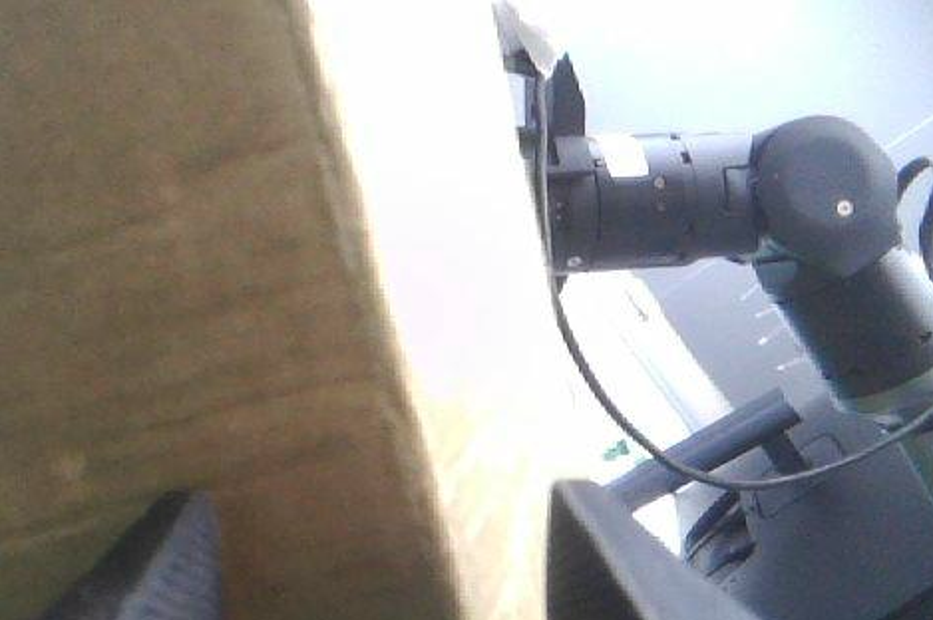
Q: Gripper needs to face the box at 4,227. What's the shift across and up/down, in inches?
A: 1.7 to the left, then 1.6 up
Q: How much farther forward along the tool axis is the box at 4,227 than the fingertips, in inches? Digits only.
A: 0.3
